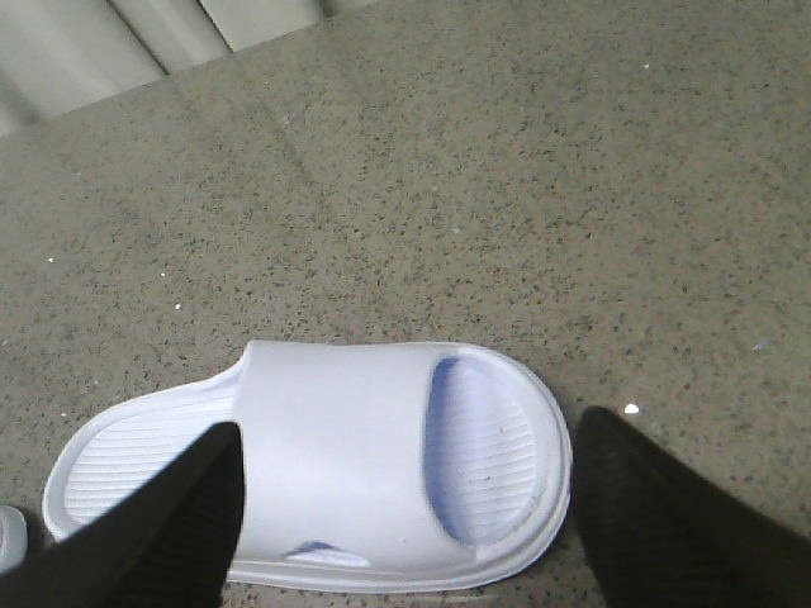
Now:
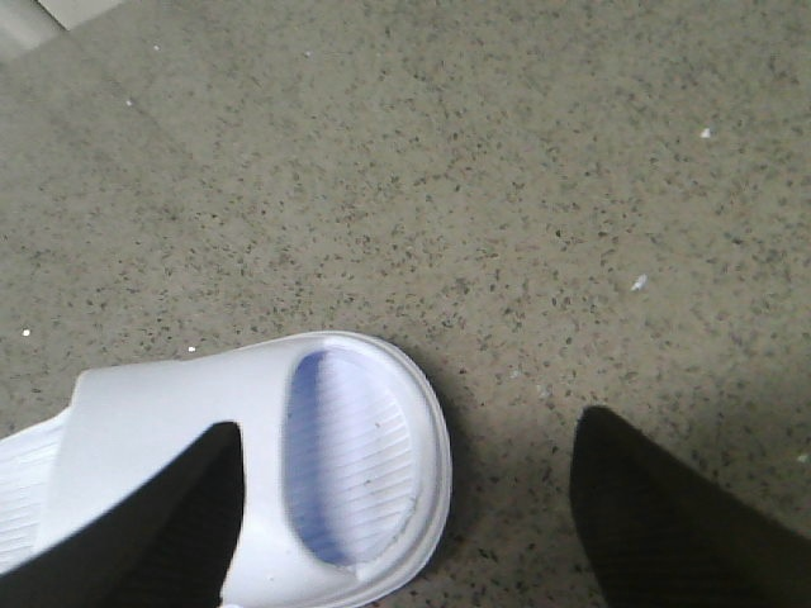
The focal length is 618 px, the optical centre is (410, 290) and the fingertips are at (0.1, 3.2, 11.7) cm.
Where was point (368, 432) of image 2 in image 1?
[491, 435]
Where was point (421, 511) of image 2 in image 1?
[543, 507]
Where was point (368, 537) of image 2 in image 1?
[487, 525]
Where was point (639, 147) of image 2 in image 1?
[770, 222]
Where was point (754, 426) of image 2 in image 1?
out of view
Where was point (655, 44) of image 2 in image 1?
[794, 131]
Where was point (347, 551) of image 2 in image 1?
[467, 534]
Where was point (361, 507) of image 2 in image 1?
[482, 499]
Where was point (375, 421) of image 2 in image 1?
[500, 426]
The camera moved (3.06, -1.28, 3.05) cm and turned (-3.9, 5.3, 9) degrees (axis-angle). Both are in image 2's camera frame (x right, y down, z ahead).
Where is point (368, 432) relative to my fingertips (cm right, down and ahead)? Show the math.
In image 1: (491, 435)
Lens distortion: small
Corrected for the turn = (491, 435) rotated by (3.9, -5.3, -9) degrees = (451, 381)
Shift in x = 451 - 368 = 83 px
Pixels from centre = 451 - 410 = 41 px
Depth = (focal length · move right - pixels from centre · move ahead) / shift = (618 · 3.06 - 41 · 3.05) / 83 = (1891.08 - 125.05) / 83 = 1766.03 / 83 = 21.3 cm
Right of the camera = (x - centre x) · depth / focal length = (368 - 410) · 21.3 / 618 = -1.4 cm
Down from the camera = (y - centre y) · depth / focal length = (432 - 290) · 21.3 / 618 = 4.9 cm
From the fingertips = (right, down, depth) - fingertips = (-1.4, 4.9, 21.3) - (0.1, 3.2, 11.7) = (-1.5, 1.7, 9.6) cm
Would closing now pinch that exact spot? no
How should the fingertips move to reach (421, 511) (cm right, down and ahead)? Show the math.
In image 1: (543, 507)
Lens distortion: small
Corrected for the turn = (543, 507) rotated by (3.9, -5.3, -9) degrees = (510, 440)
Shift in x = 510 - 421 = 89 px
Pixels from centre = 510 - 410 = 100 px
Depth = (focal length · move right - pixels from centre · move ahead) / shift = (618 · 3.06 - 100 · 3.05) / 89 = (1891.08 - 305) / 89 = 1586.08 / 89 = 17.8 cm
Right of the camera = (x - centre x) · depth / focal length = (421 - 410) · 17.8 / 618 = 0.3 cm
Down from the camera = (y - centre y) · depth / focal length = (511 - 290) · 17.8 / 618 = 6.4 cm
From the fingertips = (right, down, depth) - fingertips = (0.3, 6.4, 17.8) - (0.1, 3.2, 11.7) = (0.2, 3.2, 6.1) cm
Would closing now pinch that exact spot? no
